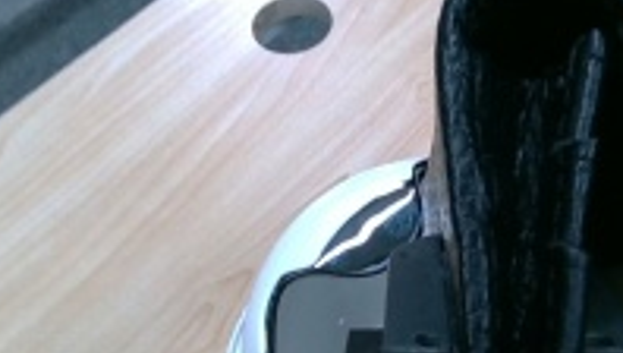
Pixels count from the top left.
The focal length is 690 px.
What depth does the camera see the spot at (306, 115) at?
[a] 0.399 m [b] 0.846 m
[a]
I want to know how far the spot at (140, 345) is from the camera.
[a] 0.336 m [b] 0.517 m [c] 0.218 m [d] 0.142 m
[a]
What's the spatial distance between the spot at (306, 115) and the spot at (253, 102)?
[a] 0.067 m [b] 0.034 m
[b]
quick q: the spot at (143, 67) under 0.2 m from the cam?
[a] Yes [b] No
[b]
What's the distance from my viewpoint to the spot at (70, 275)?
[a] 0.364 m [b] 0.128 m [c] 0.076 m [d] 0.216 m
[a]
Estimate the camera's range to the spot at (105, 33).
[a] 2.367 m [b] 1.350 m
[b]
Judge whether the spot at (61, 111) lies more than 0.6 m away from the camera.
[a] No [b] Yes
[a]
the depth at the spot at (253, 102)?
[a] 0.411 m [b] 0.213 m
[a]
